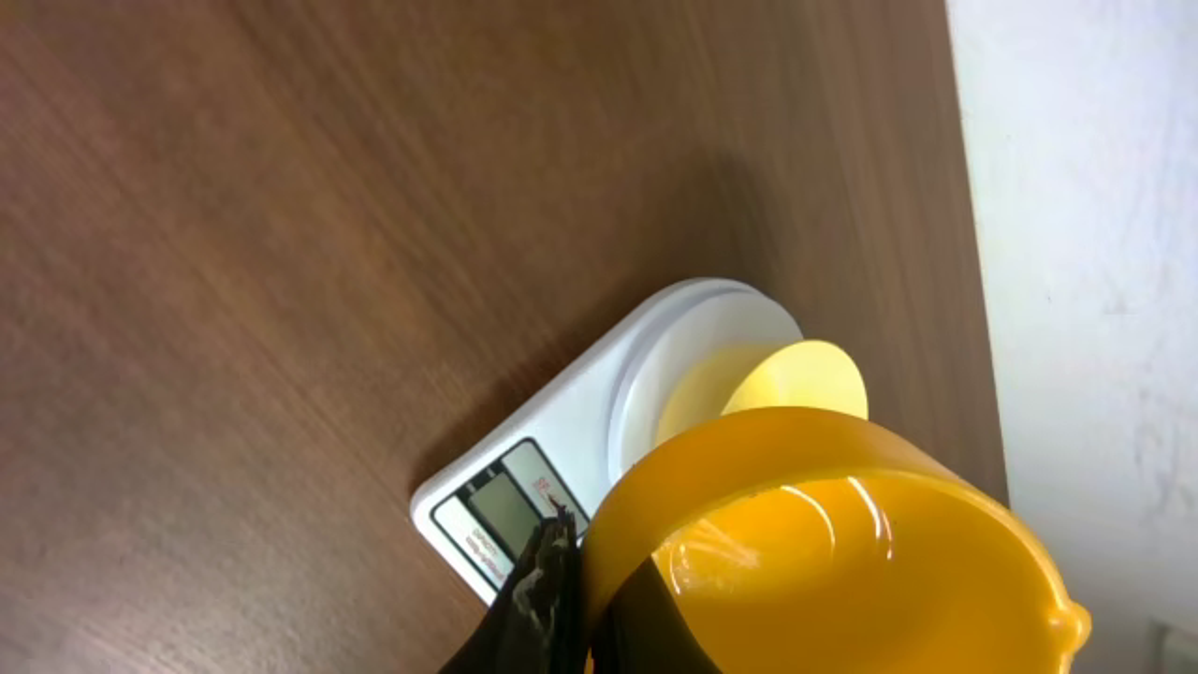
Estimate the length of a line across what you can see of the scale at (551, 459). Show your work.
Physical span ≈ 20.3 cm
Edges: (446, 557), (762, 296)
Span in the image = √((762 - 446)² + (557 - 296)²) = 410 px
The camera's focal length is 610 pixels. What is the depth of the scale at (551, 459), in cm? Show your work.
Distance = focal length × physical span / span in the image = 610 × 20.3 / 410 = 30.2 cm
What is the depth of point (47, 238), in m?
0.186
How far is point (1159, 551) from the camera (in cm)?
58.9
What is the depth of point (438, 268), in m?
0.258
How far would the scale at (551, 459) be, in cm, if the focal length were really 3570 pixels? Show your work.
Distance = focal length × physical span / span in the image = 3570 × 20.3 / 410 = 176.8 cm
